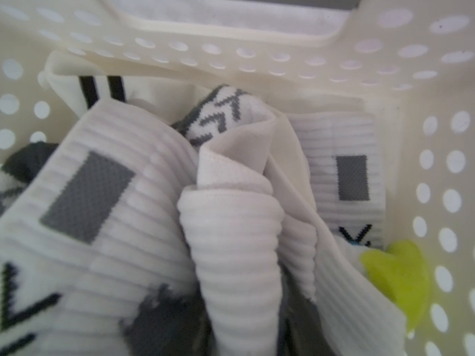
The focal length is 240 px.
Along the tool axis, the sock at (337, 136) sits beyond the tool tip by 3.9 centimetres.
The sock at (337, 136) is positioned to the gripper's right.
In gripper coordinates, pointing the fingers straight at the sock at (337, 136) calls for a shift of 4.6 centimetres to the right and 4.2 centimetres up.
